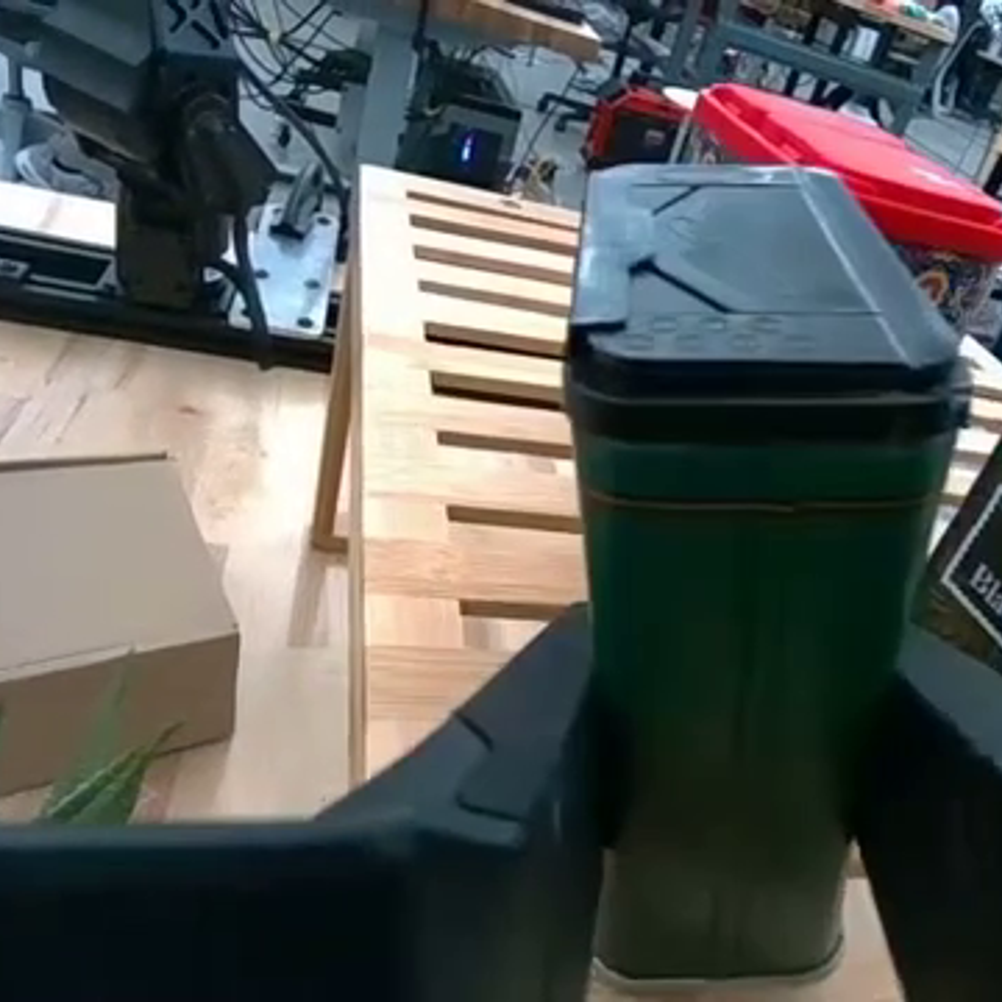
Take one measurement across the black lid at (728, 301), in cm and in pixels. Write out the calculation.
True size ≈ 2.9 cm
Edge pixels: (574, 301), (928, 301)
Apparent size = 928 - 574 = 354 px
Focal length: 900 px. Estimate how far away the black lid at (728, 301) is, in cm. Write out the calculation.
Distance from the camera = focal length · true size / apparent size = 900 · 2.9 / 354 = 7.4 cm
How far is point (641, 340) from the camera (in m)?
0.068
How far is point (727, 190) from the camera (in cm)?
9.6
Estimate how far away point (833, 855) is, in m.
0.093
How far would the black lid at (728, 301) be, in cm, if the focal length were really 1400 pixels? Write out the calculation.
Distance from the camera = focal length · true size / apparent size = 1400 · 2.9 / 354 = 11.5 cm
